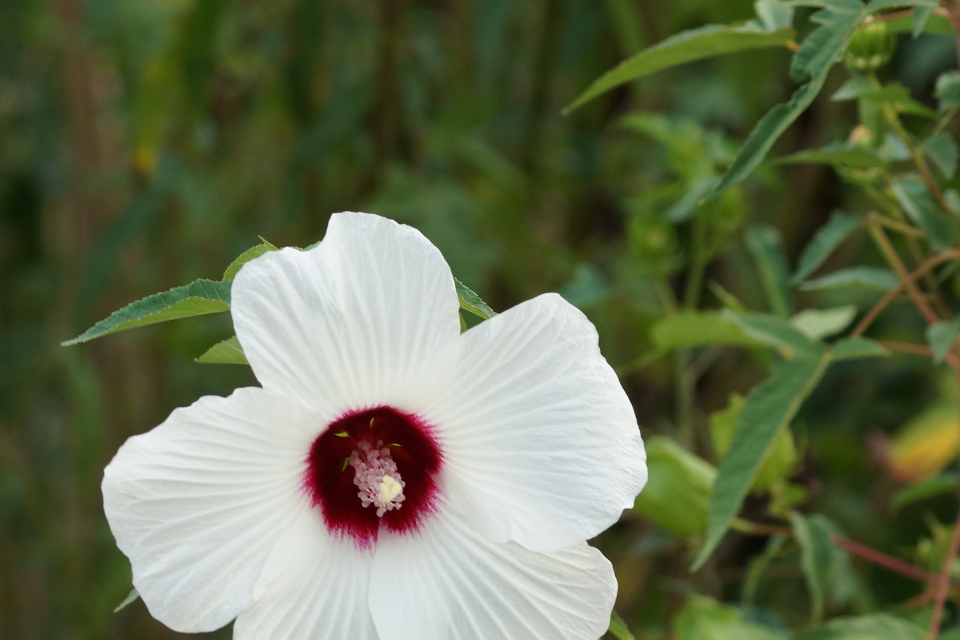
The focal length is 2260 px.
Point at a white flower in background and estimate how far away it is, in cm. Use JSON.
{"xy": [384, 496], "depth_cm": 50.7}
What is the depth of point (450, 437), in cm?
51.0
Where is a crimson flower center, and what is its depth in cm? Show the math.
Position in the image: (374, 473)
Opposite edges: (326, 521), (423, 422)
Size in pixels = sqrt((423 - 326)^2 + (521 - 422)^2) = 139 px
Actual size: about 3.2 cm
Distance from the camera = focal length * actual size / size in pixels = 2260 * 3.2 / 139 = 52.0 cm
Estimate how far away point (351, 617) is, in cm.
50.5
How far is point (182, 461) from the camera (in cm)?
48.3
